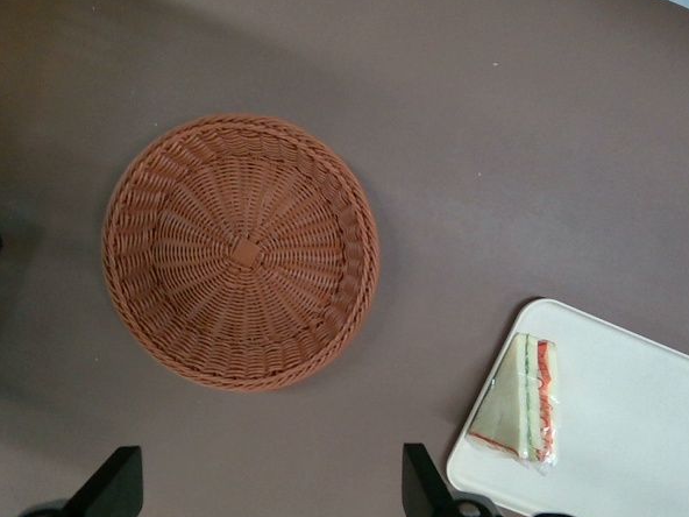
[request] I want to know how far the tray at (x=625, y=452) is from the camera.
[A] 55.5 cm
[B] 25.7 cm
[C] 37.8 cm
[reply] A
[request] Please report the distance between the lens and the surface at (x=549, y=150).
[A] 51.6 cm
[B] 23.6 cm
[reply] A
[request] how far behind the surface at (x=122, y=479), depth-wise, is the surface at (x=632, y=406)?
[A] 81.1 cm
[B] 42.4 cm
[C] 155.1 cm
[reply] B
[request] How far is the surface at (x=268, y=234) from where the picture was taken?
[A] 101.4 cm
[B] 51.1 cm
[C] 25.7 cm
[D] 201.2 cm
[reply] B
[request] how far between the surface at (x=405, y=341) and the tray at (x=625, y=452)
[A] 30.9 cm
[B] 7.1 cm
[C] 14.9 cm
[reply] A
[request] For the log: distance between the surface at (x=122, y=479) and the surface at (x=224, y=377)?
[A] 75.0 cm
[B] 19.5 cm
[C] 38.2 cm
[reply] C
